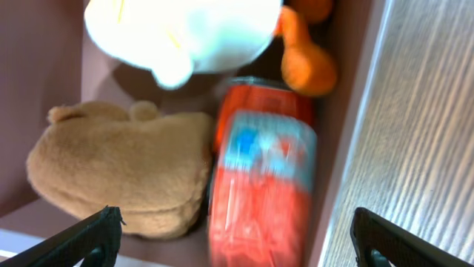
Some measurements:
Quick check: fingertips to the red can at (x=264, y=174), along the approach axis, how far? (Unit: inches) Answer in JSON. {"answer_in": 1.1}
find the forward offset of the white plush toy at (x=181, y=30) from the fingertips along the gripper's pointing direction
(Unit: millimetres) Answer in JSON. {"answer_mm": 66}
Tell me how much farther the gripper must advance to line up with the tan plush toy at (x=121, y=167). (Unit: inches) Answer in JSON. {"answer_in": 1.4}
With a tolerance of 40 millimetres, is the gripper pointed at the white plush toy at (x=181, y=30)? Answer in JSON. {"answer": false}
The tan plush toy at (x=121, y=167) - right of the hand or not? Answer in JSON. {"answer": false}
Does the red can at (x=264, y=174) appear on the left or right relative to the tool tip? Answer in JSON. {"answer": "right"}
